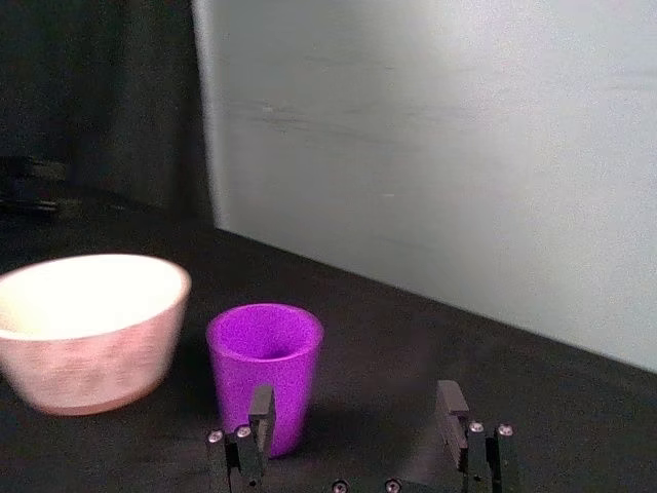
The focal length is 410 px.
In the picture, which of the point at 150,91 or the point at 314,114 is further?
the point at 150,91

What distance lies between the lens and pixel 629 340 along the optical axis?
651 millimetres

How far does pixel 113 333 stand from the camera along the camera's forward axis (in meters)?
0.24

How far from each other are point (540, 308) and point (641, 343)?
15.1cm

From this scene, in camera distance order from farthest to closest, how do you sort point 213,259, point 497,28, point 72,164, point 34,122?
point 72,164 > point 34,122 > point 497,28 > point 213,259

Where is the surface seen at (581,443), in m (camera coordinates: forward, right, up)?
(0.300, 0.190, -0.147)

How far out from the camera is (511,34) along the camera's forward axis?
2.051 ft

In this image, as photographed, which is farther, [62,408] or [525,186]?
[525,186]

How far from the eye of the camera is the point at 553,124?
62.6 centimetres

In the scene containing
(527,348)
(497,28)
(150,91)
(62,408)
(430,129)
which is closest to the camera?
(62,408)

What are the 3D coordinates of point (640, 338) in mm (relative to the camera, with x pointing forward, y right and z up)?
(643, 501, -147)

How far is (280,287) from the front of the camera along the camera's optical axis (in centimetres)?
49.2

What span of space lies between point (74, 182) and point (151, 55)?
32.9cm

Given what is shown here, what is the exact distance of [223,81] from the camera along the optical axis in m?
0.97

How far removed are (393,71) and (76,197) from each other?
655 millimetres

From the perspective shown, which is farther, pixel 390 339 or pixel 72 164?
pixel 72 164

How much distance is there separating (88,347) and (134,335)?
0.03 metres

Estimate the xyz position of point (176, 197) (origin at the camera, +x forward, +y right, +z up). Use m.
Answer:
(0.991, -0.373, 0.122)

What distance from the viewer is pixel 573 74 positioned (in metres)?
0.59

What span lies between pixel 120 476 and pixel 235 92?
88.2 cm

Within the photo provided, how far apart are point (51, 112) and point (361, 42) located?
631 mm

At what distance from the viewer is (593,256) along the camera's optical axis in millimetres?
644

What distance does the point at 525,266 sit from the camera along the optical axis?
0.70 meters
